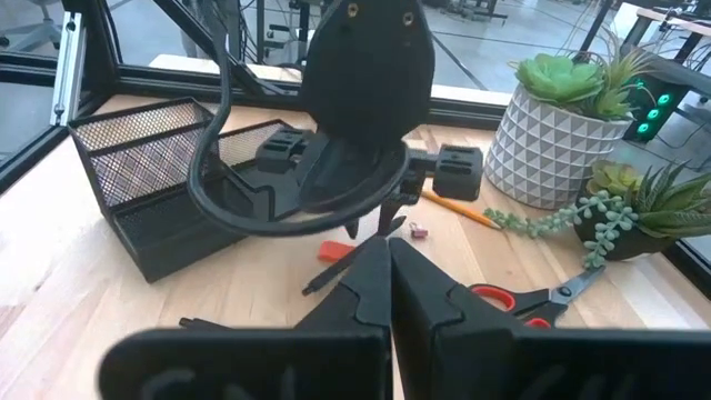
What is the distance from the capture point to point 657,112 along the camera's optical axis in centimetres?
295.6

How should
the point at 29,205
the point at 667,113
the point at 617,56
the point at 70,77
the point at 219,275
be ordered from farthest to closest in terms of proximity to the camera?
the point at 667,113, the point at 70,77, the point at 617,56, the point at 29,205, the point at 219,275

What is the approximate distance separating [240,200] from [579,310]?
0.335 m

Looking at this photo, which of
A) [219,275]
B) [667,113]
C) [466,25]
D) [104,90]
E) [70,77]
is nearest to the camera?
[219,275]

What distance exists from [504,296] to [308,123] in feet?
1.200

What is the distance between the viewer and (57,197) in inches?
13.94

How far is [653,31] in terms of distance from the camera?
3.201 metres

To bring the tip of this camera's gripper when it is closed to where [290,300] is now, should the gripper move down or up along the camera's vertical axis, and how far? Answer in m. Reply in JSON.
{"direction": "down", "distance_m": 0.066}

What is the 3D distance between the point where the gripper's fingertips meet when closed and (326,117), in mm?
101

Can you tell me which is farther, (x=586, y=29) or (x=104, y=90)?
(x=586, y=29)

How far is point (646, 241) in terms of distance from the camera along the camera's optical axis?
0.353m

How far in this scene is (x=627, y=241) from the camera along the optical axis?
0.359 meters

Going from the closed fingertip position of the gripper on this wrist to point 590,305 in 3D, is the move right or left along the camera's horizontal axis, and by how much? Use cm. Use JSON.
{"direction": "right", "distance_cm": 21.7}

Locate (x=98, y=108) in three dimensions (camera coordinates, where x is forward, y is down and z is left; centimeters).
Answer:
(49.9, -12.8, 35.7)

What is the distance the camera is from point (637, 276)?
15.07 inches

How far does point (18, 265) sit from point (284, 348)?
369 mm

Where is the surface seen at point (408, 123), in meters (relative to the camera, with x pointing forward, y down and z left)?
(0.184, -0.039, -0.028)

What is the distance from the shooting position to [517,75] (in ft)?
1.428

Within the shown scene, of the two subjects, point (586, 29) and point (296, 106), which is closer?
point (296, 106)

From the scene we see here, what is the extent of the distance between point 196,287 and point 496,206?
349 mm

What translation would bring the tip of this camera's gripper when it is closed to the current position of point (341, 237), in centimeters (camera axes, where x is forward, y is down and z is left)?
(25.9, 2.0, 2.3)

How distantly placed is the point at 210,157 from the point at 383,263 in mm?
314

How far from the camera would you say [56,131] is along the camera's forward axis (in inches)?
17.03

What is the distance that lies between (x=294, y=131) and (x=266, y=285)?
0.444ft

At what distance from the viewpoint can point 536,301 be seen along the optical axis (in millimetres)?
323

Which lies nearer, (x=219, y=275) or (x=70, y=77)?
(x=219, y=275)

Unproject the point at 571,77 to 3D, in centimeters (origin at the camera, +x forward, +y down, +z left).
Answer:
(40.1, -13.7, -24.5)
